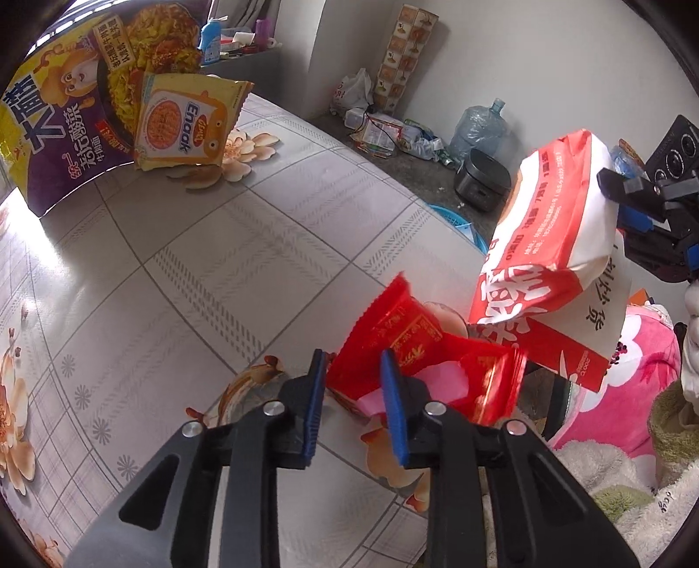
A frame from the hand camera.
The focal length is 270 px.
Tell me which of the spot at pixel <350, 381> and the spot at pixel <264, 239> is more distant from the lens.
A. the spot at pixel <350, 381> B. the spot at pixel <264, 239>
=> B.
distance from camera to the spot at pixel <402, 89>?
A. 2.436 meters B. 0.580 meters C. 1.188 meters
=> C.
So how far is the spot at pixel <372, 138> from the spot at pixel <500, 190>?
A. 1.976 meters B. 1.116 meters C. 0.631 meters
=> C.
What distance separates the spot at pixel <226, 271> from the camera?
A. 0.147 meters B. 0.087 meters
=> A.
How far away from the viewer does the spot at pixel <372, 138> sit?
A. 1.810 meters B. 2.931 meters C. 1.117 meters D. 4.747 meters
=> C.
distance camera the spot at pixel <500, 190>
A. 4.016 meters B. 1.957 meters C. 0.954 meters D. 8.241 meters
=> C.
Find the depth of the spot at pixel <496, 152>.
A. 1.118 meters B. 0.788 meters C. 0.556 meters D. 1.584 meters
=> A.
